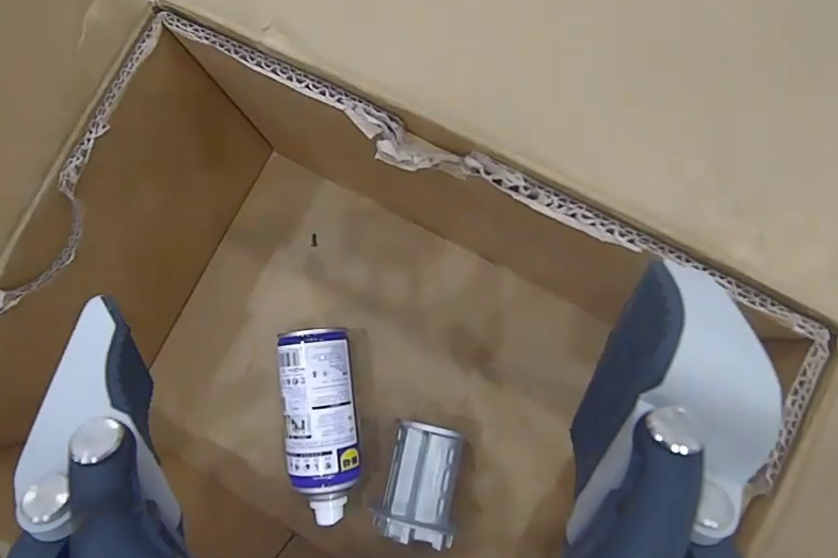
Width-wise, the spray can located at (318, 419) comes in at 4.4 cm.
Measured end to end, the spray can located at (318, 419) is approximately 11.4 cm.
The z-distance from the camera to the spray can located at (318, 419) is 30.1 cm.
